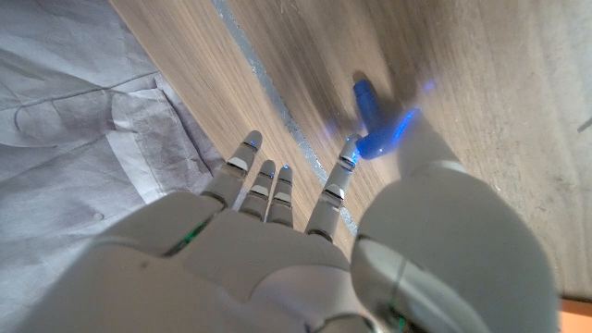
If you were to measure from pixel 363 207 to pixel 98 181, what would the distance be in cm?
38.9

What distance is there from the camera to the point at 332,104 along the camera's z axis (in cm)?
17.8

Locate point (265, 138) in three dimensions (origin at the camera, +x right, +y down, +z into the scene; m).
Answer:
(-0.047, -0.044, 0.279)

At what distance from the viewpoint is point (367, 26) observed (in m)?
0.13

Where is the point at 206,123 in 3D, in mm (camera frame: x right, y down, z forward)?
(-170, -85, 378)

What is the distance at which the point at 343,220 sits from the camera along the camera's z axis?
277 mm

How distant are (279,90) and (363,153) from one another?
11.1 cm

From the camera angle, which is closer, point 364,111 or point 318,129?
point 364,111

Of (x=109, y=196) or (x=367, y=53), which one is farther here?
(x=109, y=196)

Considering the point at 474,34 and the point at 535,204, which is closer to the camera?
the point at 474,34

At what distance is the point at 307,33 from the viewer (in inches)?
6.09

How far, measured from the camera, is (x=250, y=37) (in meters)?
0.19

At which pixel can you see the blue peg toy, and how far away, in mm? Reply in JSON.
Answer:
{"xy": [375, 125], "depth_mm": 143}

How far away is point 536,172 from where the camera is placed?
11.8 centimetres

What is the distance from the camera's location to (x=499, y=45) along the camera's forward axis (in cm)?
9.8

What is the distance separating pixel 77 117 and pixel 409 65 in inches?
17.34

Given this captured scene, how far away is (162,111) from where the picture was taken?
0.38m

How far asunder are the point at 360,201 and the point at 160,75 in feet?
1.32
